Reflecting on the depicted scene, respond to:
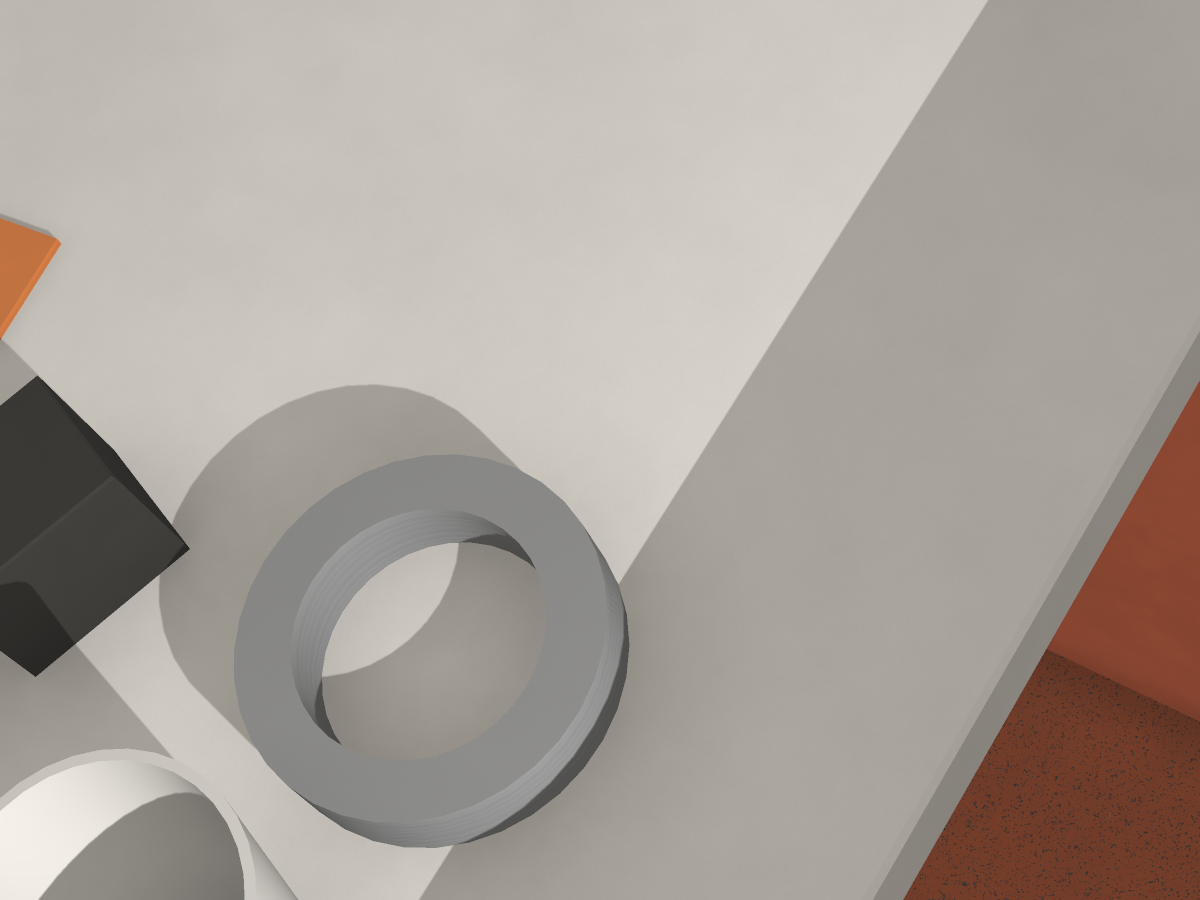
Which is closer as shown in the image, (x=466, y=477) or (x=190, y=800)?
(x=190, y=800)

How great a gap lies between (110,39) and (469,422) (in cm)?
22.1

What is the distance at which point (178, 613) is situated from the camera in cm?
69.7

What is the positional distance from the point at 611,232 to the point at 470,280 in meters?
0.047

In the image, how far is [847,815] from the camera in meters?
0.612

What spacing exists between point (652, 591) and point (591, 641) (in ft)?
0.117

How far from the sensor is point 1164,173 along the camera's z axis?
67.3cm

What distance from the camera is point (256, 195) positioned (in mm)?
761

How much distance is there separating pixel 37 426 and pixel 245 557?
74 mm

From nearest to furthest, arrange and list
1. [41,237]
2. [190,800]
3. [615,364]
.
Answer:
[190,800] → [615,364] → [41,237]

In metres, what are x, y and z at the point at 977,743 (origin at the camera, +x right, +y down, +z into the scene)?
(0.103, 0.080, 0.627)

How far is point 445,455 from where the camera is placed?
668 mm

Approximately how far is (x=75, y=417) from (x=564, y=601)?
6.57 inches

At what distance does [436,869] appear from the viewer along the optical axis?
637mm

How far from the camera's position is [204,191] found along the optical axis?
0.768 meters

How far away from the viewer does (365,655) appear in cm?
67.3

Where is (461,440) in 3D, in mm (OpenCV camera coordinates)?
(-42, -3, 697)

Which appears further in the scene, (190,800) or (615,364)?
(615,364)

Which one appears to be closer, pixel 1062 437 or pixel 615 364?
pixel 1062 437

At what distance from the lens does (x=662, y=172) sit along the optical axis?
72.1 centimetres

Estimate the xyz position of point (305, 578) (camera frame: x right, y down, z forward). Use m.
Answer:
(-0.085, 0.037, 0.662)

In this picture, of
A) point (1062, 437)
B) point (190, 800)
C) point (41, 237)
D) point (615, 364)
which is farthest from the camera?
point (41, 237)

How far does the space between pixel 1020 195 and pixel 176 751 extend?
11.79 inches
